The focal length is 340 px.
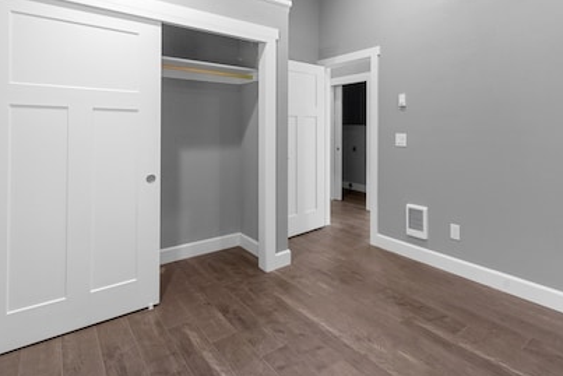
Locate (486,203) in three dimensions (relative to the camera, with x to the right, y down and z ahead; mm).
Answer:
(1707, 123, 2637)

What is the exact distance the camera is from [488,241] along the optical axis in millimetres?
2663

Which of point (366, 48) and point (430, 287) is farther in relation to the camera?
point (366, 48)

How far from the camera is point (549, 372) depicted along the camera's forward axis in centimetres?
172

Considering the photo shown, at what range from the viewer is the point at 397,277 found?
9.70 feet

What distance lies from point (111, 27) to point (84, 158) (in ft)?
2.80

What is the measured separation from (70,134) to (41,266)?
782 millimetres

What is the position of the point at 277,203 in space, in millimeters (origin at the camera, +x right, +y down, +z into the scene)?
(-7, 117, 3205)

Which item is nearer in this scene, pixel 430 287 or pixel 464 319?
pixel 464 319

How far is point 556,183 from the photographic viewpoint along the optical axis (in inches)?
86.0

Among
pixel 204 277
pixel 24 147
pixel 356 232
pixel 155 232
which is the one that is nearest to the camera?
pixel 24 147

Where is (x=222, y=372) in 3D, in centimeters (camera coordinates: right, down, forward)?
(-27, 93, 197)

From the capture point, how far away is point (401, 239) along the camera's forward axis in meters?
3.43

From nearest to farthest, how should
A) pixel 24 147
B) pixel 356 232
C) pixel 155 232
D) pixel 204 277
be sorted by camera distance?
pixel 24 147 < pixel 155 232 < pixel 204 277 < pixel 356 232

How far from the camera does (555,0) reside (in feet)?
6.56

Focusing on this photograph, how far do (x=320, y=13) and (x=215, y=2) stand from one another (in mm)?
1992

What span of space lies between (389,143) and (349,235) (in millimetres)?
1286

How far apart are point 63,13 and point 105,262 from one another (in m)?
1.56

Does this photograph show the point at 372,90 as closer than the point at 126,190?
No

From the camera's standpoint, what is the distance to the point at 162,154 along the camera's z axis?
3327mm

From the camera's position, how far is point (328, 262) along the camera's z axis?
3.37 m

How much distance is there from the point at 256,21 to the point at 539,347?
304cm

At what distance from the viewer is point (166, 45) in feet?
11.1
